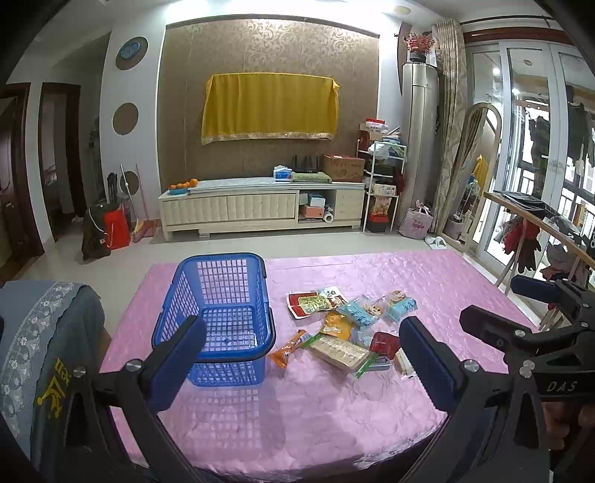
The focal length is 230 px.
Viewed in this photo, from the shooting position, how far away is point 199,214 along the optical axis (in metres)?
1.579

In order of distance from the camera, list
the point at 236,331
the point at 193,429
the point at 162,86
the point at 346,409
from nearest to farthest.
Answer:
the point at 193,429
the point at 346,409
the point at 236,331
the point at 162,86

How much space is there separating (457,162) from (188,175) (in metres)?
2.469

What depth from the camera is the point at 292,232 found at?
183.2 centimetres

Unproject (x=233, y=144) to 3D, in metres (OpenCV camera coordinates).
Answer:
(-0.563, -0.877, 1.694)

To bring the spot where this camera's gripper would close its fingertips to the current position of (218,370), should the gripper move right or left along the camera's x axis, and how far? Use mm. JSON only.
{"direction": "left", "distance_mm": 116}

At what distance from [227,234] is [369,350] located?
1574mm

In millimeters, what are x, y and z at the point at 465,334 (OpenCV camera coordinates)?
(390, 201, 412)

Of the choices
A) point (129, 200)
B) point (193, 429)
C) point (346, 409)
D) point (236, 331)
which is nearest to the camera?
point (193, 429)

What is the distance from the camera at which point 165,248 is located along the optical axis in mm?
1489

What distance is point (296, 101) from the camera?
5.129 feet

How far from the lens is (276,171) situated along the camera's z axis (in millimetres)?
1675

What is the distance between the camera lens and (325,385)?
0.331 meters

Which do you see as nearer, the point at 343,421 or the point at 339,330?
the point at 343,421

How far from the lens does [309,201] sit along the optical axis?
1786 mm

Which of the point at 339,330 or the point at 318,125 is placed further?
the point at 318,125

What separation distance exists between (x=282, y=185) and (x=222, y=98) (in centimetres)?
88.2

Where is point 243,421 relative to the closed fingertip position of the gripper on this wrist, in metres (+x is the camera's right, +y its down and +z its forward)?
(-0.085, 0.220, 0.129)

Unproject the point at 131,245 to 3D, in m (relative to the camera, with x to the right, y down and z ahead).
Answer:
(-1.400, -0.035, 1.490)

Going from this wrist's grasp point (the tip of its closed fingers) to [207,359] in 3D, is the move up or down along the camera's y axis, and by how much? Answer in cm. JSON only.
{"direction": "down", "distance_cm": 9.7}

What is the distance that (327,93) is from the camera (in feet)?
5.145

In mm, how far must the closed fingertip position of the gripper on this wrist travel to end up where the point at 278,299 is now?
402

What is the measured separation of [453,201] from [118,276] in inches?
115.43

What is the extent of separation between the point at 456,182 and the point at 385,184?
0.799 metres

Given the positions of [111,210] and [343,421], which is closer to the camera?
[343,421]

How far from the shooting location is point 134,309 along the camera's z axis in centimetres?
42.5

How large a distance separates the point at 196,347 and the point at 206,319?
15.28 inches
